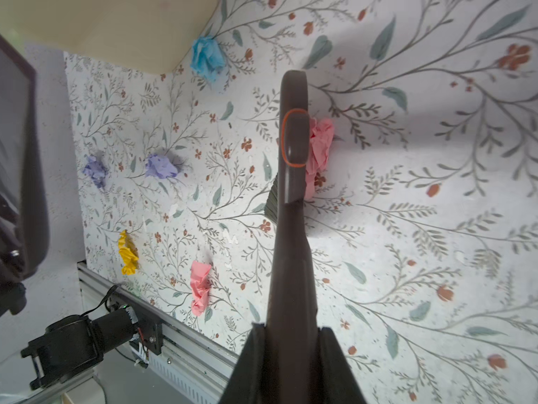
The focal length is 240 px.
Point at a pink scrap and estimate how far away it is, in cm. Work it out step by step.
Position in the image: (200, 283)
Edge pixels: (198, 315), (201, 263)
Apparent size = √((201 − 198)² + (315 − 263)²) = 52 px
Actual size ≈ 7.9 cm
Distance = focal length × actual size ÷ apparent size = 240 × 7.9 ÷ 52 = 36.5 cm
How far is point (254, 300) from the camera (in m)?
0.312
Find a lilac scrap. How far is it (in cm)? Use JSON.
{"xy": [159, 168], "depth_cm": 36.8}
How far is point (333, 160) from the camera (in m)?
0.233
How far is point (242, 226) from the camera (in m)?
0.309
